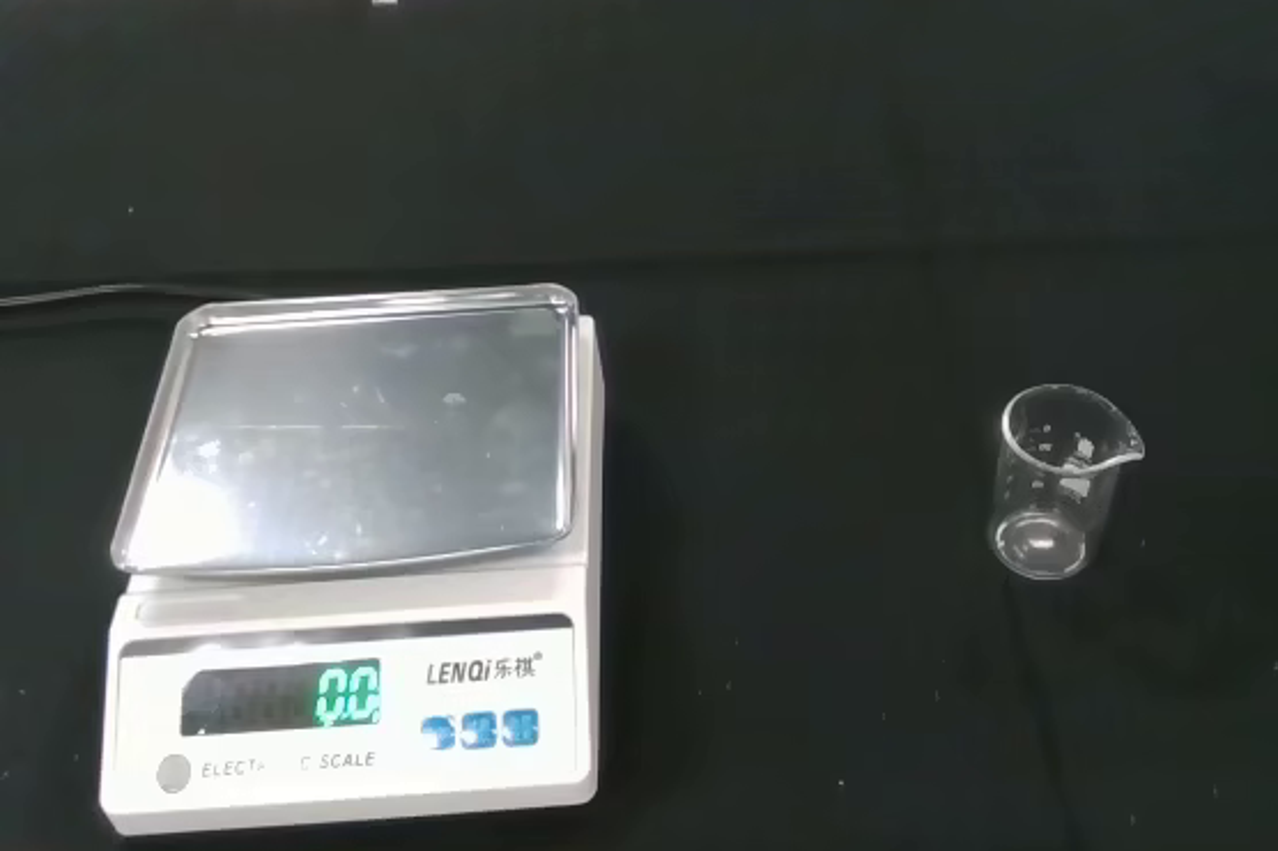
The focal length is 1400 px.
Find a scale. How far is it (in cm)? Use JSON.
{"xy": [355, 638], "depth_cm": 56.3}
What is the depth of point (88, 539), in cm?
66.2
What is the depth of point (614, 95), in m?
0.916
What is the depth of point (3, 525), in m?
0.668
